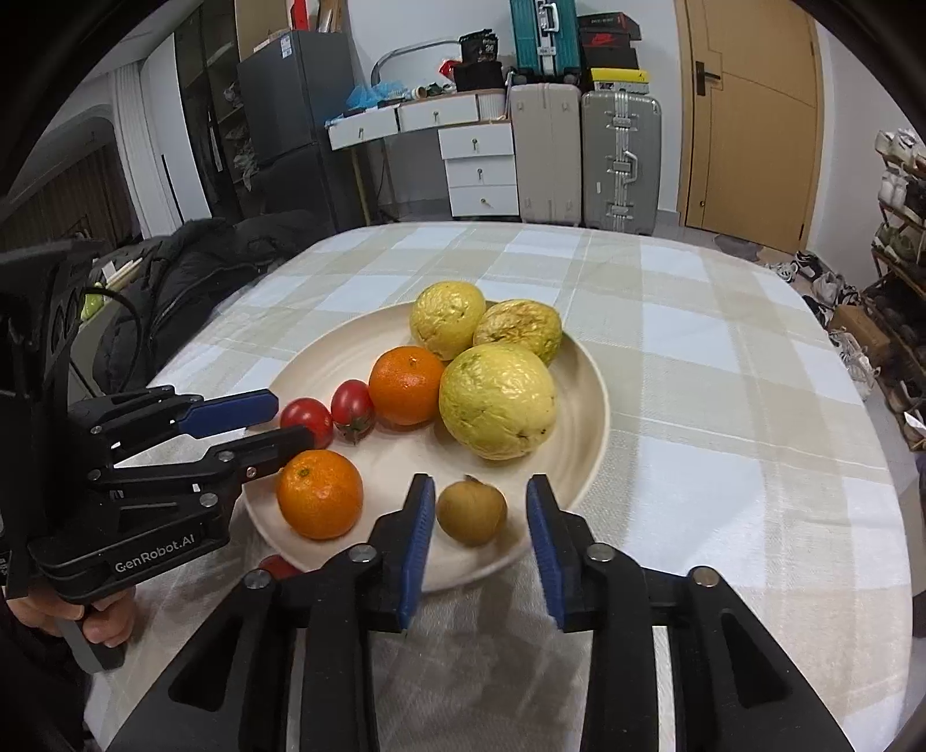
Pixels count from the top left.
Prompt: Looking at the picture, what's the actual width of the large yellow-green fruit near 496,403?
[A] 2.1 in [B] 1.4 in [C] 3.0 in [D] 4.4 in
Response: [A]

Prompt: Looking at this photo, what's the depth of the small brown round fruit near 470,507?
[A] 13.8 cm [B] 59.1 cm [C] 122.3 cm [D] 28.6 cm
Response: [A]

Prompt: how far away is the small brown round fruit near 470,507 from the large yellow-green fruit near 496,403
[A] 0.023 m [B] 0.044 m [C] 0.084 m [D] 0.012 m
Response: [B]

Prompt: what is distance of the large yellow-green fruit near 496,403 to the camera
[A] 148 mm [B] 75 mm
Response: [A]

